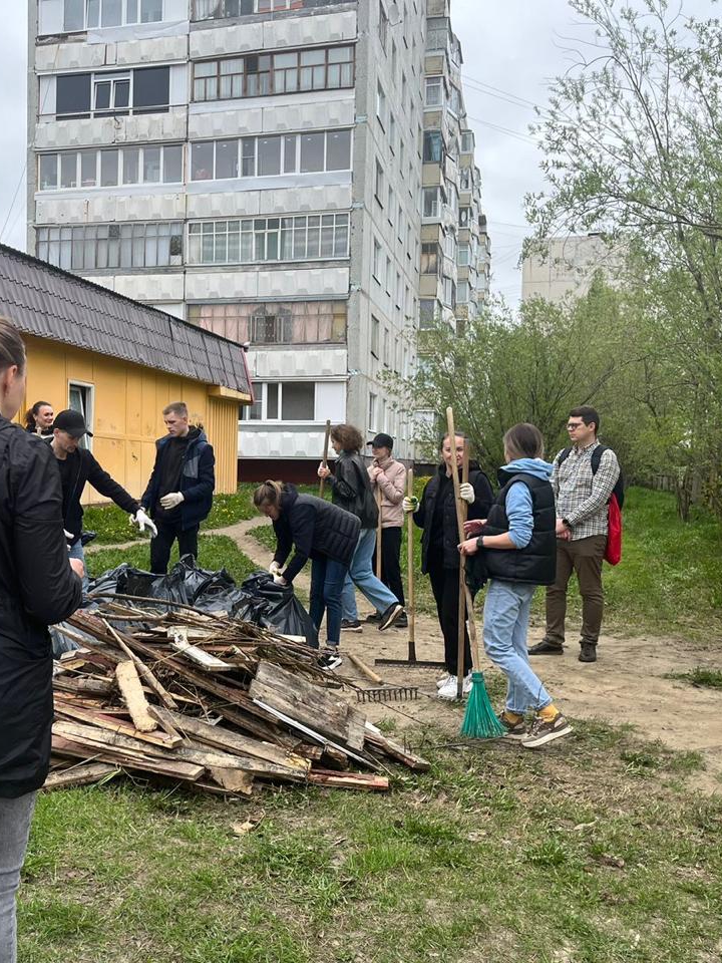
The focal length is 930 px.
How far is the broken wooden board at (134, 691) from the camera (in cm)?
501.6
